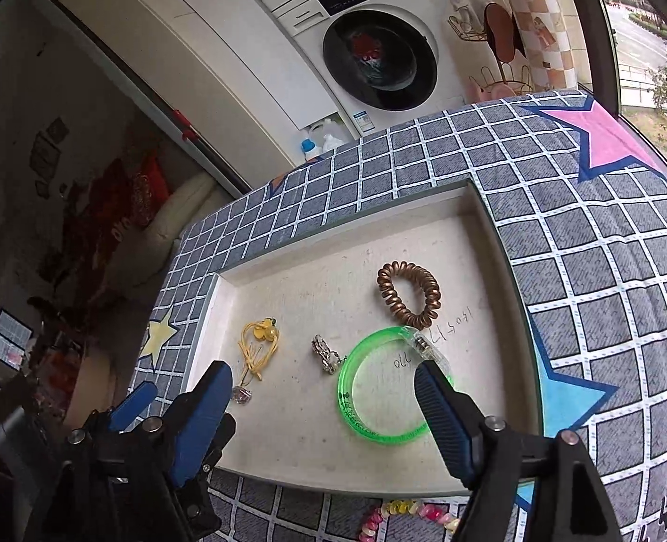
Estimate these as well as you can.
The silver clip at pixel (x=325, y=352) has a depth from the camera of 214 millimeters.
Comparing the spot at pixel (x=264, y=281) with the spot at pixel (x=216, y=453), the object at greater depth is the spot at pixel (x=264, y=281).
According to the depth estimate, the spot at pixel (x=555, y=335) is 141 millimeters from the camera.
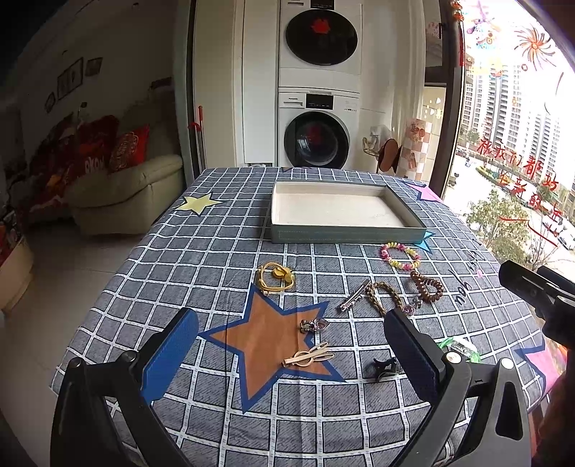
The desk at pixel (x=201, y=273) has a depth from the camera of 309 millimeters.
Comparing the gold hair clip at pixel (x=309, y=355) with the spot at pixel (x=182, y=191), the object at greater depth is the spot at pixel (x=182, y=191).
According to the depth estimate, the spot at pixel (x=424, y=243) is 384 millimeters from the camera.
